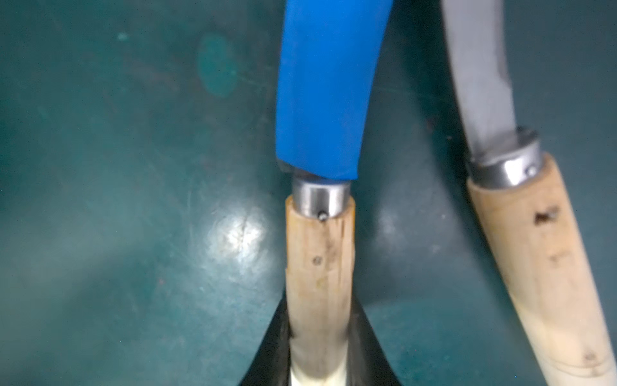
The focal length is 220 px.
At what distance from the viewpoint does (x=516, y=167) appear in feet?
0.188

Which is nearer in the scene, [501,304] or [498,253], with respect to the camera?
[498,253]

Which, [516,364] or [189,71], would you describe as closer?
[189,71]

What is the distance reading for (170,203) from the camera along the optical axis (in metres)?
0.077

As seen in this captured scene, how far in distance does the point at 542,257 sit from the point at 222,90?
0.104m

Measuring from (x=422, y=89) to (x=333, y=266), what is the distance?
5.4 centimetres

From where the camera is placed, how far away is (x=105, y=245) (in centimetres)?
8.4

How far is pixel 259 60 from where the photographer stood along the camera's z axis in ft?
0.202

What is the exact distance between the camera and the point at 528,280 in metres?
0.067

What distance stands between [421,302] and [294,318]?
0.057 metres

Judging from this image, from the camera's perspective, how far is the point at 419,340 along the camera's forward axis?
10.0 cm

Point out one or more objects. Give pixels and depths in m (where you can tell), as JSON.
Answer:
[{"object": "dark green mat", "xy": [117, 201], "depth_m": 0.077}, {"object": "grey-bladed wooden-handled sickle", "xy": [533, 254], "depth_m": 0.063}, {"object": "blue curved blade", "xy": [323, 94]}]

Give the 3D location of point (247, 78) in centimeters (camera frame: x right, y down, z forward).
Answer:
(-1.8, -3.1, 6.3)

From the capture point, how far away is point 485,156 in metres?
0.060

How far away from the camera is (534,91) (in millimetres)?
63

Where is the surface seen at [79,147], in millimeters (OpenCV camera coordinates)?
(-75, -13, 70)

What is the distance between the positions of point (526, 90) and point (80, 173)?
144 millimetres
